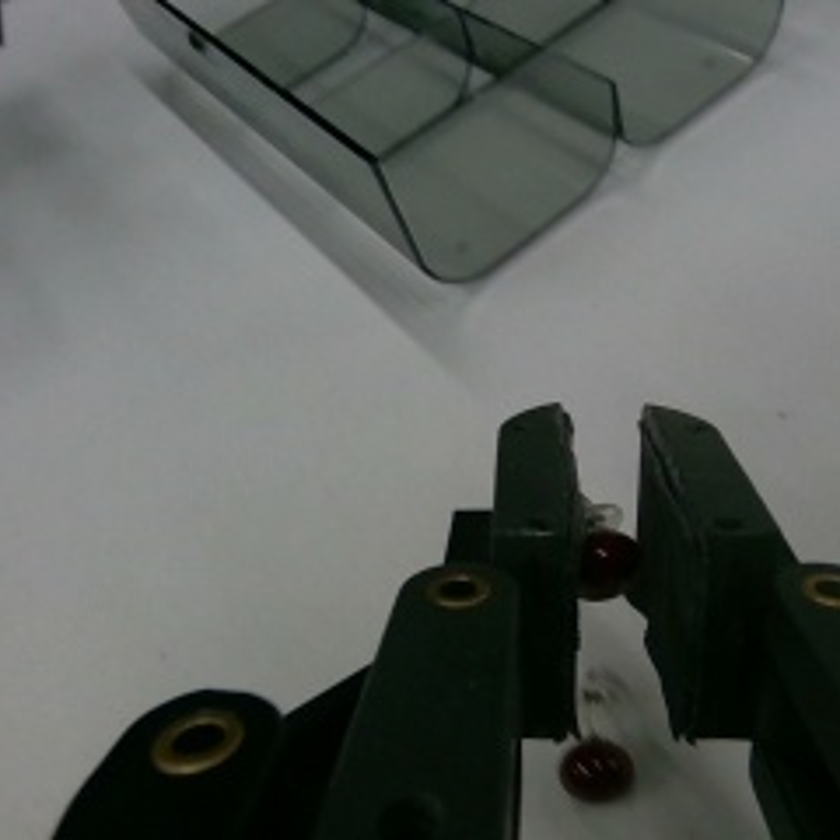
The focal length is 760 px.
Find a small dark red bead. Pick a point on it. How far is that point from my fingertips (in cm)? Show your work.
Where the fingertips would meet: pixel (597, 478), depth ≈ 11.2 cm
Small dark red bead: pixel (596, 771), depth ≈ 11.4 cm
Forward = object depth - fingertip depth = 11.4 - 11.2 = 0.2 cm
Right of the fingertips ≈ 0.0 cm
Down from the fingertips ≈ 4.4 cm
Distance = √(forward² + right² + down²) = √(0.2² + 0.0² + 4.4²) = 4.4 cm
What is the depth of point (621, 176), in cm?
19.4
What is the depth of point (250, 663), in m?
0.143
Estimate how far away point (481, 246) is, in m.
0.187
